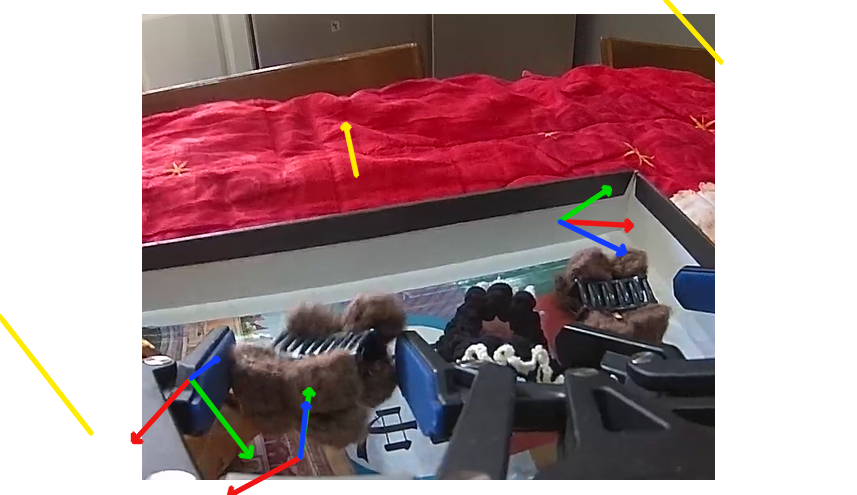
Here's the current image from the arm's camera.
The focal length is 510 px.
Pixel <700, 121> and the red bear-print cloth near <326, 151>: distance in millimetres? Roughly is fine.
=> 346
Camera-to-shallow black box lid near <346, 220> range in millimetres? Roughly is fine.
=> 234
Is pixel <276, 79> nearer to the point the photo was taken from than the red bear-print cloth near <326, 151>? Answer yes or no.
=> no
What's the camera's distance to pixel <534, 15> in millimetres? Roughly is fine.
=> 1290
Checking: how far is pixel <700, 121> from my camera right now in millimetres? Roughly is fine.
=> 422
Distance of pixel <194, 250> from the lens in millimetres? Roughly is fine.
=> 215
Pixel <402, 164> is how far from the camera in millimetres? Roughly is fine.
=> 332
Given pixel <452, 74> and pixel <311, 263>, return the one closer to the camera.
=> pixel <311, 263>
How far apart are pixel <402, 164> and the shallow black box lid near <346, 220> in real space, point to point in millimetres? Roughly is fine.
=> 110
